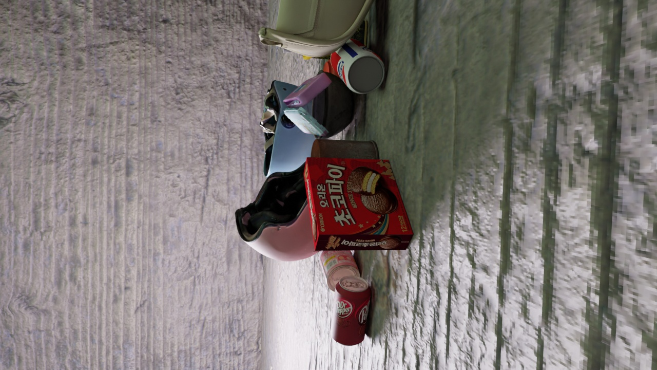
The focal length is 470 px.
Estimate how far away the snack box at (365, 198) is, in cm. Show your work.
Edges: (308, 203), (404, 204)
Actual size ≈ 14.3 cm
Apparent size = √((404 - 308)² + (204 - 203)²) = 96 px
Distance from the camera = focal length × actual size / apparent size = 470 × 14.3 / 96 = 70.0 cm
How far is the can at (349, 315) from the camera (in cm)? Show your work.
Edges: (354, 276), (349, 345)
Actual size ≈ 12.4 cm
Apparent size = √((354 - 349)² + (345 - 276)²) = 69 px
Distance from the camera = focal length × actual size / apparent size = 470 × 12.4 / 69 = 84.5 cm
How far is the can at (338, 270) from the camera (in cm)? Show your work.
Edges: (323, 251), (334, 291)
Actual size ≈ 8.1 cm
Apparent size = √((334 - 323)² + (291 - 251)²) = 41 px
Distance from the camera = focal length × actual size / apparent size = 470 × 8.1 / 41 = 92.9 cm
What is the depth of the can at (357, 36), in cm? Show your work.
Edges: (303, 60), (368, 23)
Actual size ≈ 14.7 cm
Apparent size = √((368 - 303)² + (60 - 23)²) = 75 px
Distance from the camera = focal length × actual size / apparent size = 470 × 14.7 / 75 = 92.1 cm
